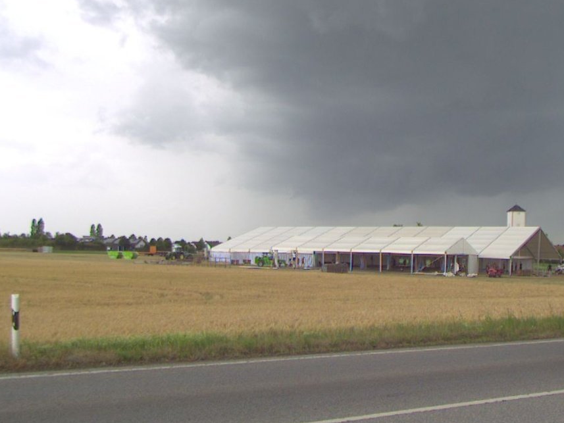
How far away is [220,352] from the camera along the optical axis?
10111 millimetres

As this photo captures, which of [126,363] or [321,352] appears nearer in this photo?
[126,363]

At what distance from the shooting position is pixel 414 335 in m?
12.5

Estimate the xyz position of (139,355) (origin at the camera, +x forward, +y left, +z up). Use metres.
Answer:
(9.61, 2.12, -2.07)

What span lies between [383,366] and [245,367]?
1.94 metres

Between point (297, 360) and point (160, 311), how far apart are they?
27.7 feet

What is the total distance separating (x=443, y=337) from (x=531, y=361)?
2.98m

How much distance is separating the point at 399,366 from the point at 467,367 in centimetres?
95

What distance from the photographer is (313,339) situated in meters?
11.3

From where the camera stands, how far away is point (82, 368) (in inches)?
340

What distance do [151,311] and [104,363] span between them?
8.31 m

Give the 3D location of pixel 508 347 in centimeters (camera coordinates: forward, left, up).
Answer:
(1126, -403, -231)

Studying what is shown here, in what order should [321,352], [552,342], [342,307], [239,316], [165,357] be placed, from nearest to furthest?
1. [165,357]
2. [321,352]
3. [552,342]
4. [239,316]
5. [342,307]

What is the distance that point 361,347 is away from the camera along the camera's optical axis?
35.8 feet

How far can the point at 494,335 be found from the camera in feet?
42.8

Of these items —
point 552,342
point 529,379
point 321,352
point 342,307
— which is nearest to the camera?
point 529,379

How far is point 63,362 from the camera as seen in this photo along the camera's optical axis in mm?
9012

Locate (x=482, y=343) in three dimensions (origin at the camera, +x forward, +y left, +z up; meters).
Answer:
(11.75, -3.70, -2.34)

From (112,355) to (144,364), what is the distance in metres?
0.84

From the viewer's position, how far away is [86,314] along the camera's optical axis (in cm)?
1615

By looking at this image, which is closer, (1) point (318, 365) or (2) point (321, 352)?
(1) point (318, 365)

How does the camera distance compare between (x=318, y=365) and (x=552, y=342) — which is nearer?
(x=318, y=365)

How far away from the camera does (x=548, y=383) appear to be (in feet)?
25.8
